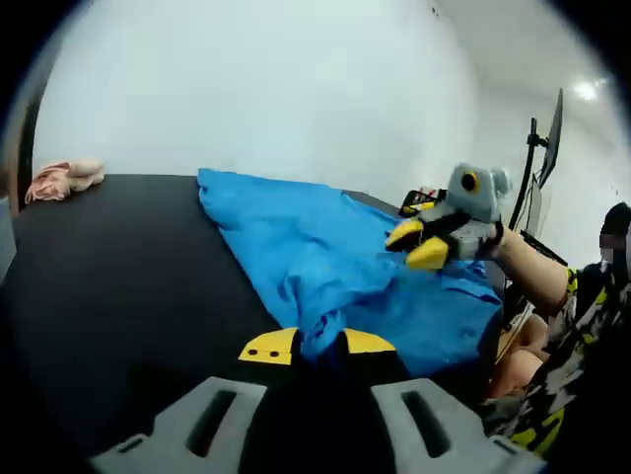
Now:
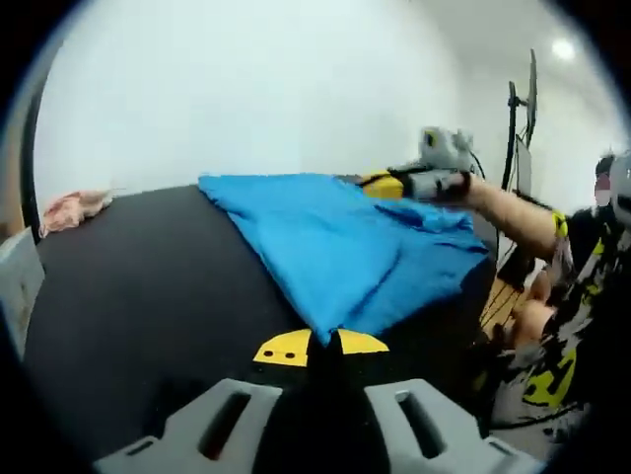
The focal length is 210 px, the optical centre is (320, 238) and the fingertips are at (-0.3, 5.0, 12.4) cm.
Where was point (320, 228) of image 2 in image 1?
[316, 247]
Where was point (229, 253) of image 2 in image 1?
[213, 257]
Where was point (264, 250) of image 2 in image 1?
[250, 260]
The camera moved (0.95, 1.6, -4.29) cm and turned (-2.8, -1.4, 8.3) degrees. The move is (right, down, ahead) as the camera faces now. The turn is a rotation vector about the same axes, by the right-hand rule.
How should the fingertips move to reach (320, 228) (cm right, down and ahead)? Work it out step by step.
Match in image 1: (316, 247)
Lens distortion: small
With the camera's turn undone = (316, 247) rotated by (2.8, 1.4, -8.3) degrees = (322, 237)
Disparity in y = 237 - 228 = 9 px, too small to triangulate
Depth by eye ≈ 24.7 cm
Right of the camera = (x - centre x) · depth / focal length = (320 - 320) · 24.7 / 210 = 0.0 cm
Down from the camera = (y - centre y) · depth / focal length = (228 - 238) · 24.7 / 210 = -1.2 cm
From the fingertips = (right, down, depth) - fingertips = (0.0, -1.2, 24.7) - (-0.3, 5.0, 12.4) = (0.3, -6.2, 12.3) cm
Between the fingers? no
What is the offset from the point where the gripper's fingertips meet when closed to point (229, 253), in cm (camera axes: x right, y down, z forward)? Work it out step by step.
Match in image 1: (213, 257)
Lens distortion: too large to triangulate
Depth by eye ≈ 20.4 cm
Right of the camera ≈ -9.5 cm
Down from the camera ≈ 1.5 cm
From the fingertips = (right, down, depth) - fingertips = (-9.5, 1.5, 20.4) - (-0.3, 5.0, 12.4) = (-9.2, -3.5, 8.0) cm
Between the fingers? no
